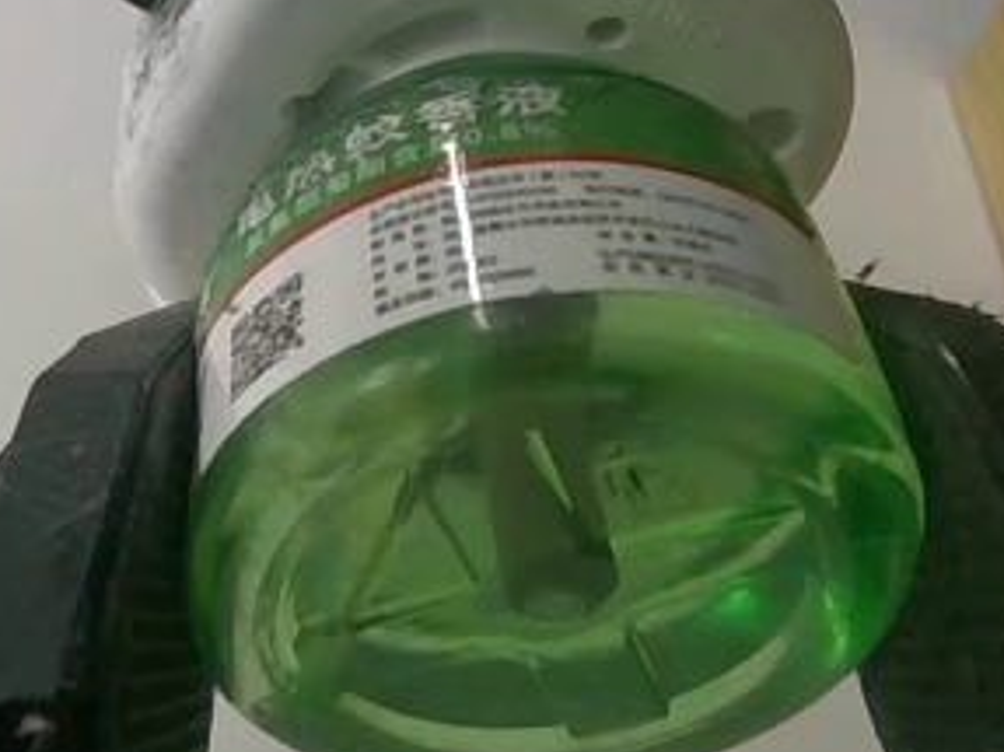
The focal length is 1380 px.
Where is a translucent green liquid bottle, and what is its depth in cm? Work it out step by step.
Location: (578, 382)
Opposite edges: (204, 424), (897, 424)
Size in the image = 897 - 204 = 693 px
Real size ≈ 3.8 cm
Distance from the camera = focal length * real size / size in the image = 1380 * 3.8 / 693 = 7.6 cm
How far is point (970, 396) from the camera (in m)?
0.07
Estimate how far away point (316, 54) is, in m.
0.10
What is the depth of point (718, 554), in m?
0.08
